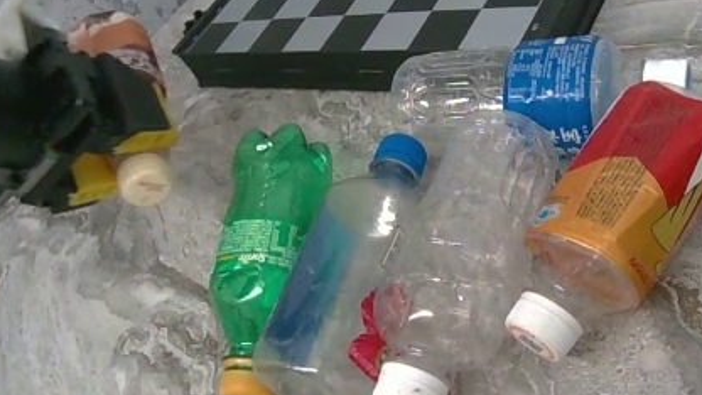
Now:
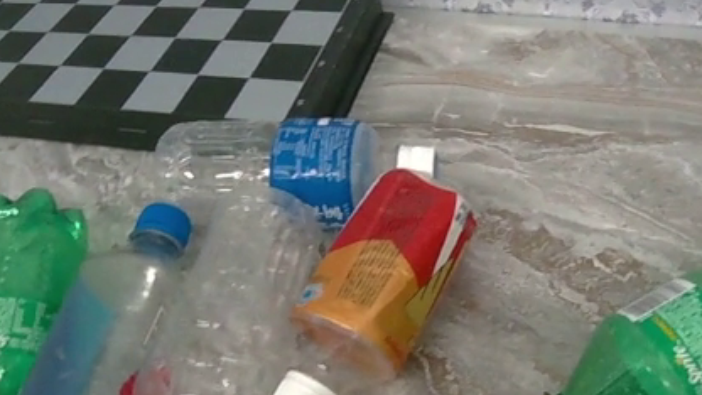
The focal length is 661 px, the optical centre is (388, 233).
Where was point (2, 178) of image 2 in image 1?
[260, 123]
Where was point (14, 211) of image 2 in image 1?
[269, 145]
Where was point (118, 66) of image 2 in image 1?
[358, 11]
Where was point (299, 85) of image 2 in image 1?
[534, 9]
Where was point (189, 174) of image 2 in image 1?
[424, 103]
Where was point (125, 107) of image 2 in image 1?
[364, 48]
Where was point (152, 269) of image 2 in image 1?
[390, 195]
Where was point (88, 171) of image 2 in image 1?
[332, 113]
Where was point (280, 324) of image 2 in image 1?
[515, 246]
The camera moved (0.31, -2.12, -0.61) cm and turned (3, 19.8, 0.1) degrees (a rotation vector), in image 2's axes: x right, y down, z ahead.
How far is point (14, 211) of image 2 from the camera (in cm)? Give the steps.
In image 1: (269, 145)
Lens distortion: small
With the camera's turn undone = (269, 145) rotated by (-3, -19.8, -0.1) degrees = (8, 171)
Disparity in y = 171 - 211 = -40 px
Pixels from centre = 171 - 233 = -62 px
Depth = (focal length * move down - pixels from centre * move ahead) / disparity = (661 * (-2.12) - (-62) * (-0.61)) / (-40) = (-1401.32 - 37.82) / (-40) = -1439.14 / (-40) = 36.0 cm
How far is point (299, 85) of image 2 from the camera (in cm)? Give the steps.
In image 1: (534, 9)
Lens distortion: small
With the camera's turn undone = (534, 9) rotated by (-3, -19.8, -0.1) degrees = (302, 50)
Disparity in y = 50 - 85 = -35 px
Pixels from centre = 50 - 233 = -183 px
Depth = (focal length * move down - pixels from centre * move ahead) / disparity = (661 * (-2.12) - (-183) * (-0.61)) / (-35) = (-1401.32 - 111.63) / (-35) = -1512.95 / (-35) = 43.2 cm
